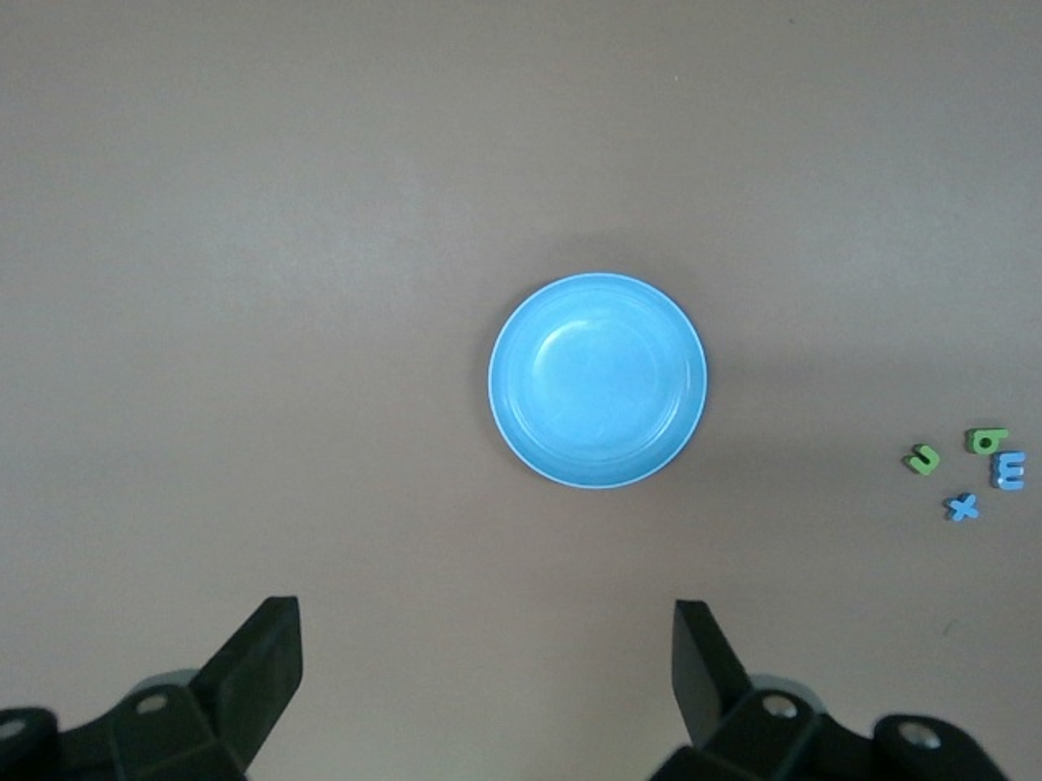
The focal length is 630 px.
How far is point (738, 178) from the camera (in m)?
0.572
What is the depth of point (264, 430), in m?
0.619
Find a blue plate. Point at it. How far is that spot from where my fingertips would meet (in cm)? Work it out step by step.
Where the fingertips would meet: at (486, 635), depth ≈ 16.4 cm
Blue plate: at (598, 358), depth ≈ 59.5 cm
Forward = object depth − fingertip depth = 59.5 − 16.4 = 43.1 cm
Right of the fingertips ≈ 7.8 cm
Down from the fingertips ≈ -9.9 cm
Straight-line distance = √(forward² + right² + down²) = √(43.1² + 7.8² + (-9.9)²) = 44.9 cm
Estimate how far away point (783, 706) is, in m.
0.104
